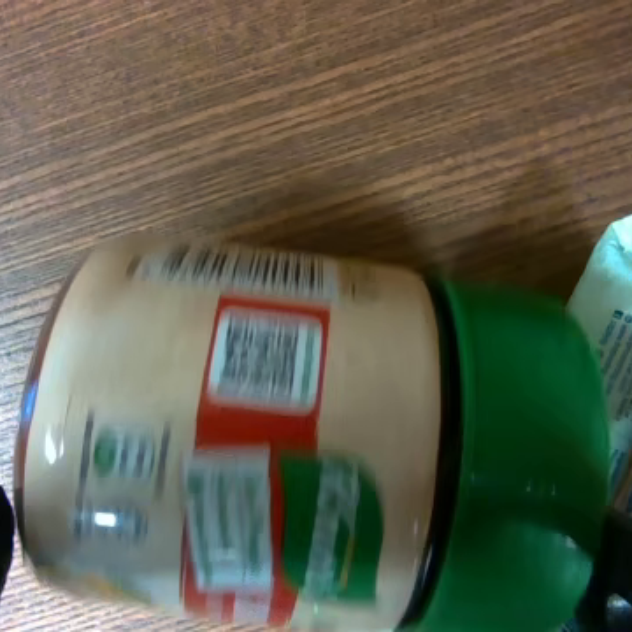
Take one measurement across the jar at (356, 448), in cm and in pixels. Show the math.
True size ≈ 8.2 cm
Opposite edges: (23, 409), (607, 478)
Size in pixels = √((607 - 23)² + (478 - 409)²) = 588 px
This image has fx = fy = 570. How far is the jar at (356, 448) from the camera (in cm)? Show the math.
Depth = focal length · true size / size in pixels = 570 · 8.2 / 588 = 7.9 cm
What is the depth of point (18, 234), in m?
0.142
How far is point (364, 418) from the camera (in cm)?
7.7
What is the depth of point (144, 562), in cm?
7.7
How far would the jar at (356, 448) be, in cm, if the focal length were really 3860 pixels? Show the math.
Depth = focal length · true size / size in pixels = 3860 · 8.2 / 588 = 53.8 cm
